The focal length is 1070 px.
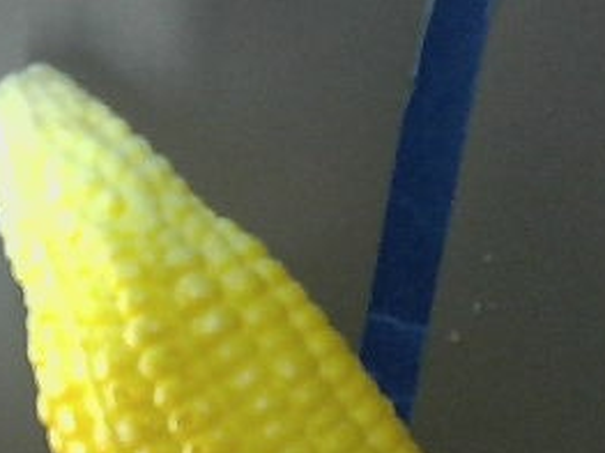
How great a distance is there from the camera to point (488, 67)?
167mm

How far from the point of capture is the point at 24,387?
0.553ft

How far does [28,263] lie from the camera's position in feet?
0.45

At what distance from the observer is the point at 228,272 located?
0.13m

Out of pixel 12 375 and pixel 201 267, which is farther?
pixel 12 375

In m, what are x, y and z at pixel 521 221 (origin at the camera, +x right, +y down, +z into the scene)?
(0.034, -0.001, 0.170)

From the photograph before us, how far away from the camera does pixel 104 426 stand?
0.424ft

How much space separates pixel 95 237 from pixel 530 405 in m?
0.08

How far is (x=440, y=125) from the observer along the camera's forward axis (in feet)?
0.55

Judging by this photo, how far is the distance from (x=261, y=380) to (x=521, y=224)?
59 millimetres

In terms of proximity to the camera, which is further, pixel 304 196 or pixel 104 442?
pixel 304 196

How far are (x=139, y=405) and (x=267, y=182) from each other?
51mm

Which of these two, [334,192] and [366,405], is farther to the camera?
[334,192]

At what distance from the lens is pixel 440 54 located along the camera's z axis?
0.17 meters

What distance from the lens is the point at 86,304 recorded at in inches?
5.14

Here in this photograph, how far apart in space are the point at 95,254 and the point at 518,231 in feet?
0.23

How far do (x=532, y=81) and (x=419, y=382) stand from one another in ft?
0.16

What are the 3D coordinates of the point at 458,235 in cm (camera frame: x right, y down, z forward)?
(2.5, 0.2, 16.9)

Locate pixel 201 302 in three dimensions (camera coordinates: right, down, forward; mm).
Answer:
(-12, 9, 131)

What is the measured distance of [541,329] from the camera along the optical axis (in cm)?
17.1

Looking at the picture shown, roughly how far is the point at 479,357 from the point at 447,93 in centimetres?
4.2
